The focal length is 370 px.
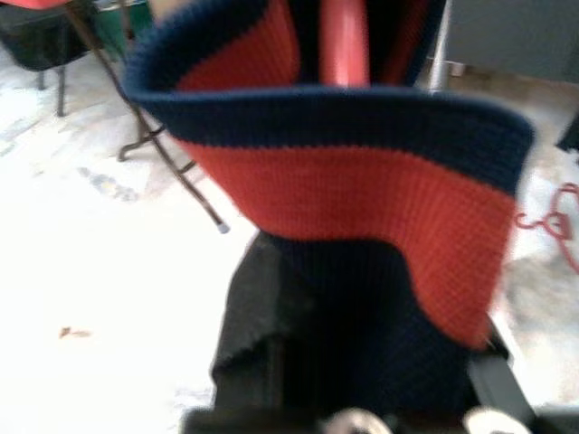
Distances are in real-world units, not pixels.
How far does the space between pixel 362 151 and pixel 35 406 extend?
3.435 ft

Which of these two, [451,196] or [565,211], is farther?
[565,211]

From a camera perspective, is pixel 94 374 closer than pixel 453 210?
No

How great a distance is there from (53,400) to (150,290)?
1.003 feet

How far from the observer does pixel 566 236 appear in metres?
0.925

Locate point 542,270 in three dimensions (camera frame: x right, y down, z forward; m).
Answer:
(0.607, 0.141, 0.871)

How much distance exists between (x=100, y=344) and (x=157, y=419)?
9.82 inches

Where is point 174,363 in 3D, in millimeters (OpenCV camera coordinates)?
(-263, 346, 828)

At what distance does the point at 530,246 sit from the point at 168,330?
0.926m

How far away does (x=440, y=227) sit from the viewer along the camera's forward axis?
0.061 metres

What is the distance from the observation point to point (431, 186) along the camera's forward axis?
0.058 meters

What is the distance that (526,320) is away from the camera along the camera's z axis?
2.621 feet

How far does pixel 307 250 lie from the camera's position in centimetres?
5.7

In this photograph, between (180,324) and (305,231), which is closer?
(305,231)

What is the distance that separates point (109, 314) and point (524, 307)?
99.8 centimetres

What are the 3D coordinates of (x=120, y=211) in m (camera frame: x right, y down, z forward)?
(-0.551, -0.003, 1.187)

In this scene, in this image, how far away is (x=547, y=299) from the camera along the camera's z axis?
2.704ft

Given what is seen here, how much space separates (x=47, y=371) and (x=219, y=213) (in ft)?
1.899

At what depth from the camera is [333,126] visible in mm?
52

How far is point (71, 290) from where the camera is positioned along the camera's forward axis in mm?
998

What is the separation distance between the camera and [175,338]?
0.867m
